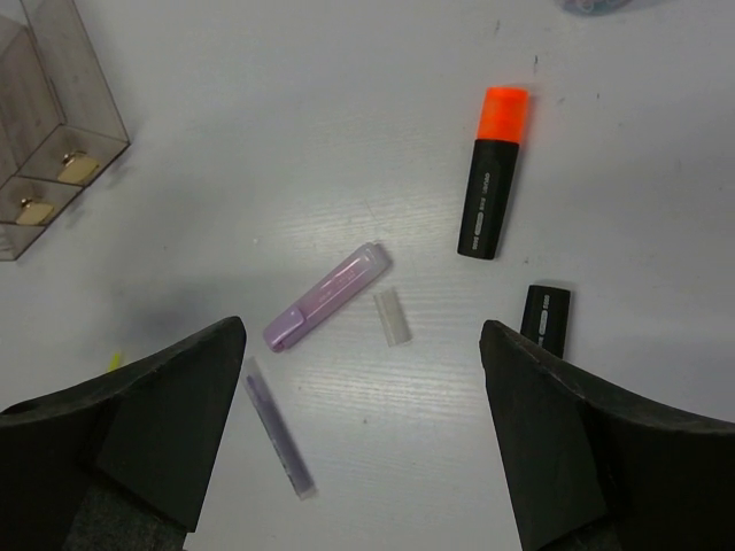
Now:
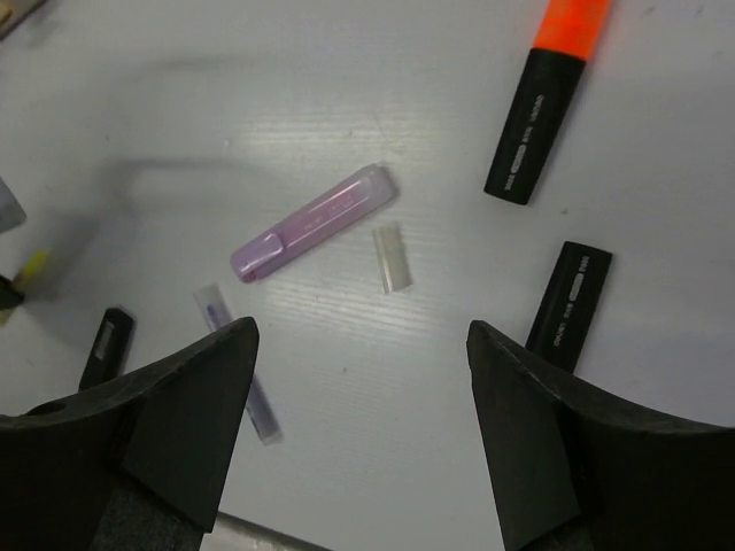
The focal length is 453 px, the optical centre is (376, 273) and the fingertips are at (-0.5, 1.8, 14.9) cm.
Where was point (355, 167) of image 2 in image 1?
[355, 246]
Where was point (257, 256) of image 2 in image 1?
[284, 329]
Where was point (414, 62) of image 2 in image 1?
[392, 161]
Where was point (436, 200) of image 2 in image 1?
[422, 265]
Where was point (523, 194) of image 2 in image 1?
[488, 251]
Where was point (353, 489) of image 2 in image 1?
[382, 537]
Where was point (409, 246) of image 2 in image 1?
[405, 305]
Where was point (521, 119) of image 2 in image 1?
[476, 193]
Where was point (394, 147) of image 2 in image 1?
[384, 227]
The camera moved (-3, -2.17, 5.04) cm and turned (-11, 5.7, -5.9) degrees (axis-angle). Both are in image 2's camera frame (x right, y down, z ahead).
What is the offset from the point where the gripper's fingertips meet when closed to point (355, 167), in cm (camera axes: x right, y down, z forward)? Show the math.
Same point in image 1: (355, 246)
Lens distortion: small
With the camera's turn undone = (355, 246) rotated by (11, -5.7, 5.9) degrees = (316, 151)
Shift in x = 316 - 355 = -39 px
Pixels from centre = 316 - 376 = -60 px
Depth = (focal length * move right - pixels from centre * move ahead) / shift = (453 * (-3) - (-60) * 5.04) / (-39) = (-1359 - (-302.4)) / (-39) = -1056.6 / (-39) = 27.1 cm
Right of the camera = (x - centre x) * depth / focal length = (355 - 376) * 27.1 / 453 = -1.3 cm
Down from the camera = (y - centre y) * depth / focal length = (167 - 273) * 27.1 / 453 = -6.3 cm
From the fingertips = (right, down, depth) - fingertips = (-1.3, -6.3, 27.1) - (-0.5, 1.8, 14.9) = (-0.8, -8.1, 12.2) cm
If I closed now, would that point be between the fingertips? no
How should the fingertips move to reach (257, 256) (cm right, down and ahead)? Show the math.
Same point in image 1: (284, 329)
Lens distortion: small
With the camera's turn undone = (284, 329) rotated by (11, -5.7, 5.9) degrees = (235, 230)
Shift in y = 230 - 256 = -26 px
Pixels from centre = 230 - 273 = -43 px
Depth = (focal length * move down - pixels from centre * move ahead) / shift = (453 * (-2.17) - (-43) * 5.04) / (-26) = (-983.01 - (-216.72)) / (-26) = -766.29 / (-26) = 29.5 cm
Right of the camera = (x - centre x) * depth / focal length = (257 - 376) * 29.5 / 453 = -7.7 cm
Down from the camera = (y - centre y) * depth / focal length = (256 - 273) * 29.5 / 453 = -1.1 cm
From the fingertips = (right, down, depth) - fingertips = (-7.7, -1.1, 29.5) - (-0.5, 1.8, 14.9) = (-7.2, -2.9, 14.6) cm
If I closed now, would that point be between the fingertips? no
